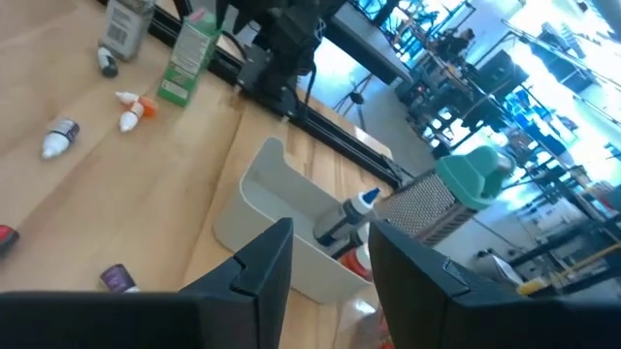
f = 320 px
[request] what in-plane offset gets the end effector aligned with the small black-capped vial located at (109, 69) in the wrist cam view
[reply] 10.6 in to the left, 1.7 in up
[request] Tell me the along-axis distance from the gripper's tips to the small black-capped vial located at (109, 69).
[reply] 13.1 in
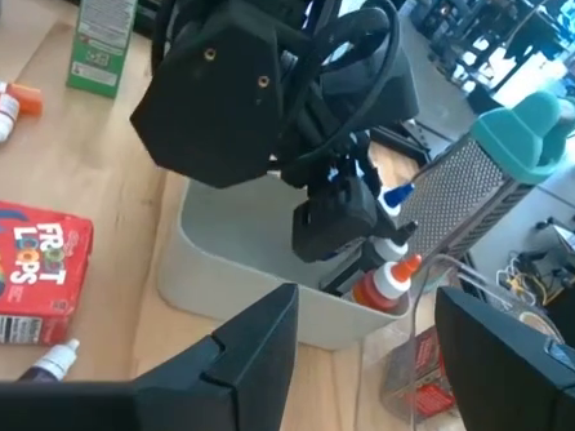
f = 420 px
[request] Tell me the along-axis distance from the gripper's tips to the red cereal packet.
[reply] 4.9 in
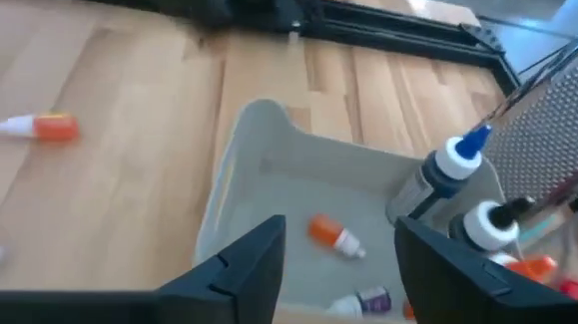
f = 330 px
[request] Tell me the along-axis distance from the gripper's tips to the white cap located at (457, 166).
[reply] 4.2 in
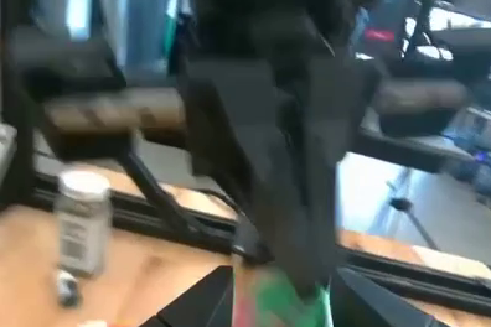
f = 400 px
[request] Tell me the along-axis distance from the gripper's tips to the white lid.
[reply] 12.0 in
